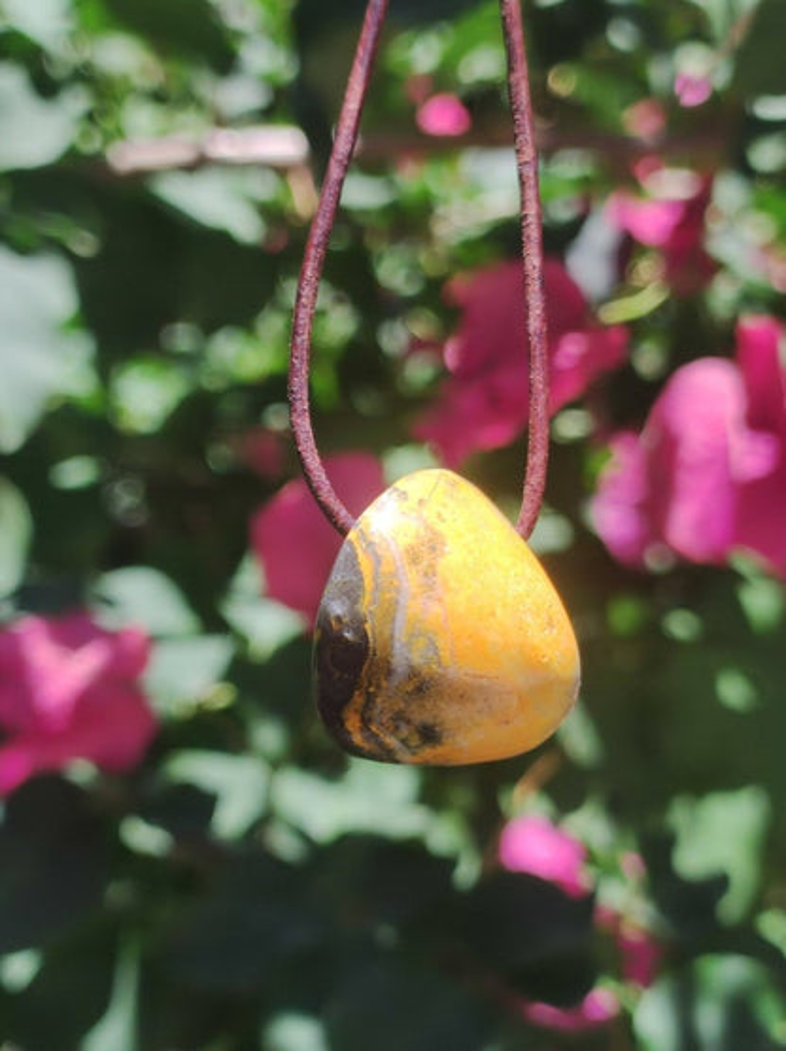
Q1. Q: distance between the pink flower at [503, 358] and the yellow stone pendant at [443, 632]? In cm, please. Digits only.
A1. 11

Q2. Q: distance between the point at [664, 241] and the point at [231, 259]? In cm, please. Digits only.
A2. 8

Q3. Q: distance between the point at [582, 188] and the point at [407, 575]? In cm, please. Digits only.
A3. 18

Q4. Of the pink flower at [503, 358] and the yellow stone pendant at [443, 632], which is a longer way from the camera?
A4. pink flower

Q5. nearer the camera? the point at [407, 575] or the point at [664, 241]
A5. point at [407, 575]

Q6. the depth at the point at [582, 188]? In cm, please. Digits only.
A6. 37

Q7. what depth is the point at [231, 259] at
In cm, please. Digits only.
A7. 34

